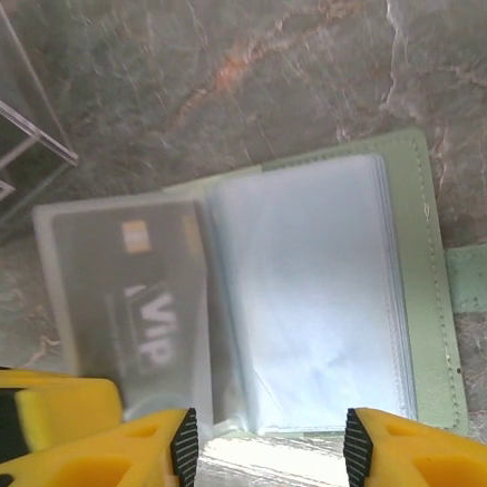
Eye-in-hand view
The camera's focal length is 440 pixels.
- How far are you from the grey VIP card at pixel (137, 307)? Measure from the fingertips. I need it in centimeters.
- ~7.6 centimeters
